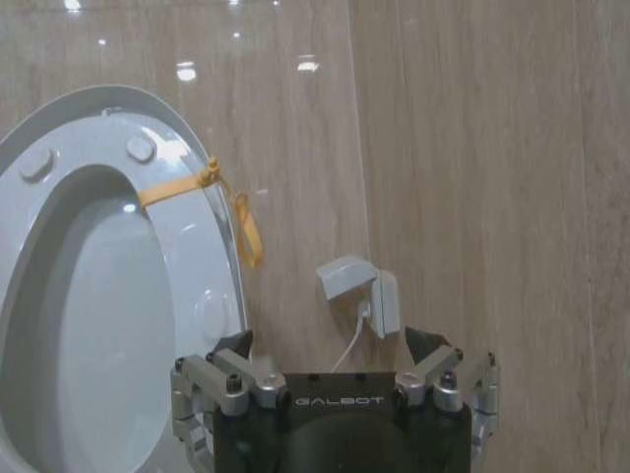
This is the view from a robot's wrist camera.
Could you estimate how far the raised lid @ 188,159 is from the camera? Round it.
About 43 centimetres.
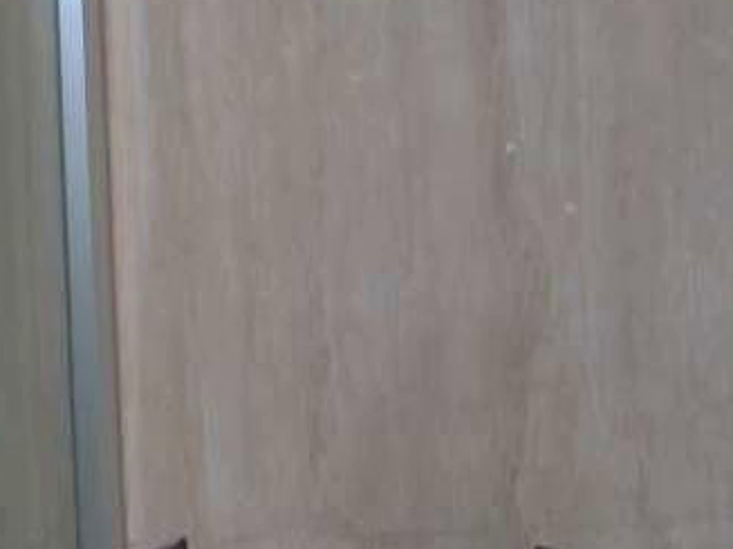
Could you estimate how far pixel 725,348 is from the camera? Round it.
About 66 centimetres.
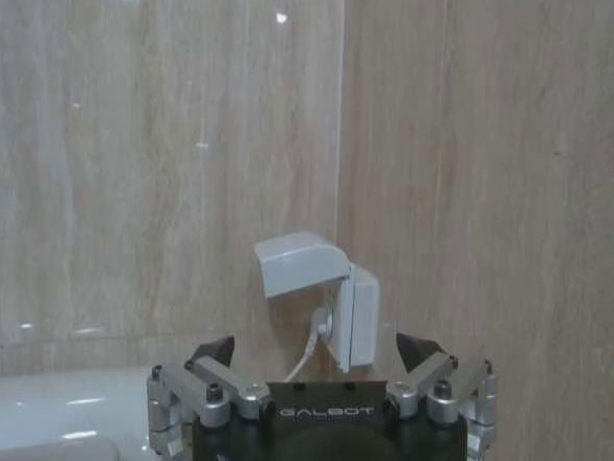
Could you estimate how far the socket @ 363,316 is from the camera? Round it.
About 44 centimetres.
